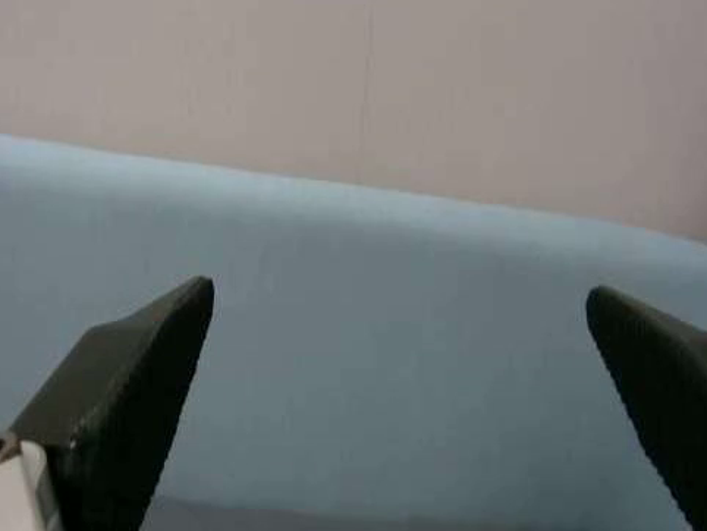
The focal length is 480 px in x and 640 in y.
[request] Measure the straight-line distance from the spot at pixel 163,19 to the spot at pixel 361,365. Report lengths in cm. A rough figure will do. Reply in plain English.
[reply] ~30 cm
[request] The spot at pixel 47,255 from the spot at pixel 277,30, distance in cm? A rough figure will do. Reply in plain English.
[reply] They're about 24 cm apart.
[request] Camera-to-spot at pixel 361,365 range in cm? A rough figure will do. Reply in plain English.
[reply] 38 cm, roughly.
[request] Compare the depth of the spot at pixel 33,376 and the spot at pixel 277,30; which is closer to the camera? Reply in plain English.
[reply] The spot at pixel 33,376 is in front.
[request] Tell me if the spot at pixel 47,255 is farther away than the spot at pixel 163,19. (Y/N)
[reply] N
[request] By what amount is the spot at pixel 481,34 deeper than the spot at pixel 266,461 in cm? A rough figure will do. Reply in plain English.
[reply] Just about 7 cm.
